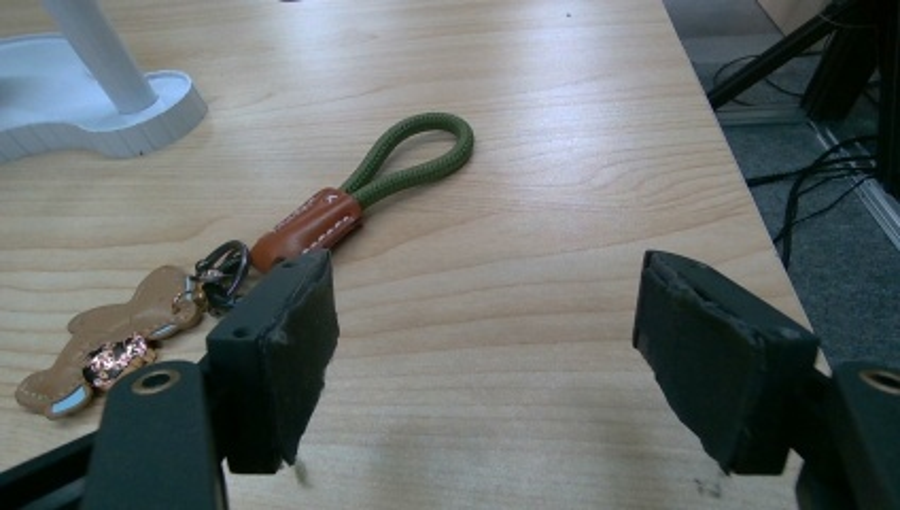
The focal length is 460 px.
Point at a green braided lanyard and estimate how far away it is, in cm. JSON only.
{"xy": [366, 188], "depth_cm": 17.2}
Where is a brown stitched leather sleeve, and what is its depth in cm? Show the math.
Location: (323, 219)
Endpoints: (258, 271), (352, 197)
Size in pixels = sqrt((352 - 258)^2 + (271 - 197)^2) = 120 px
Actual size: about 4.0 cm
Depth = focal length * actual size / size in pixels = 460 * 4.0 / 120 = 15.3 cm
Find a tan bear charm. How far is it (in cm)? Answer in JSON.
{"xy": [113, 332], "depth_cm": 14.7}
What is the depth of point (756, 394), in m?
0.065
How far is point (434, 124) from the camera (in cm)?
19.9
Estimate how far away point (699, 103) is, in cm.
19.7
